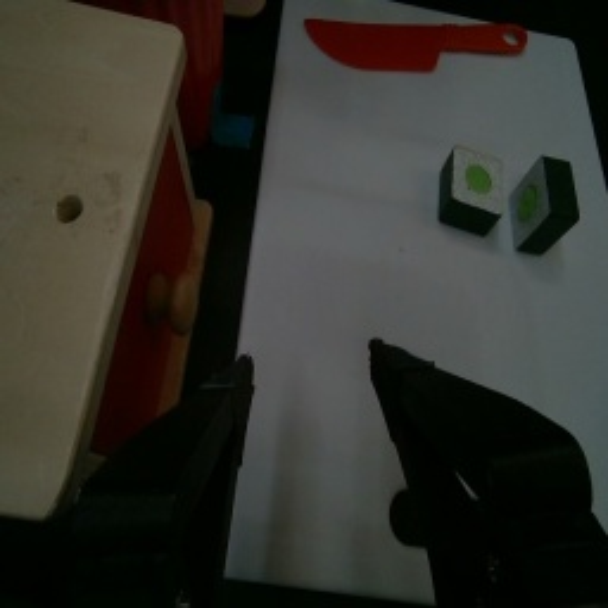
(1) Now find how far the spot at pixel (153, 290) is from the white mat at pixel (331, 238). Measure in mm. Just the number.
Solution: 128
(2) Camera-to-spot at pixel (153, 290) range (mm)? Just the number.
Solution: 172
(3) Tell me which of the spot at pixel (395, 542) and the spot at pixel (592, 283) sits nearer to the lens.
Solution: spot at pixel (395, 542)
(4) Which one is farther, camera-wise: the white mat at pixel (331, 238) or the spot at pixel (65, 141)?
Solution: white mat at pixel (331, 238)
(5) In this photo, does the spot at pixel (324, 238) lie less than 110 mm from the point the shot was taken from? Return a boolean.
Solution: False
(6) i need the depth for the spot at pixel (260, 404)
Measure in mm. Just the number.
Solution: 223
